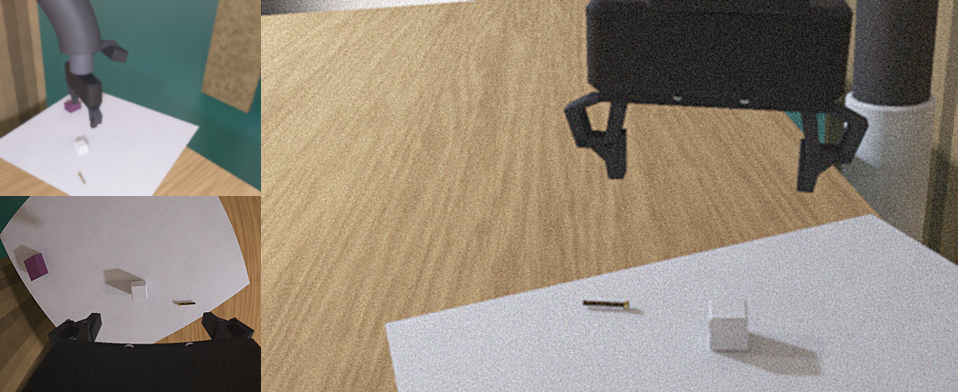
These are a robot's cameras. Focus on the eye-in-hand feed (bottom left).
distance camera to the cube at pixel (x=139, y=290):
20.7 centimeters
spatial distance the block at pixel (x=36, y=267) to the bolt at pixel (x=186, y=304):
25.7 centimeters
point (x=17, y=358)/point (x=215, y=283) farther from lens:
point (x=17, y=358)
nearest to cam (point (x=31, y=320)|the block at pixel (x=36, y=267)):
the block at pixel (x=36, y=267)
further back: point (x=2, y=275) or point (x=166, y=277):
point (x=2, y=275)
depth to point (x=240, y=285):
22.3 centimeters
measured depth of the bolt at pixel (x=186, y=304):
23.3 centimeters
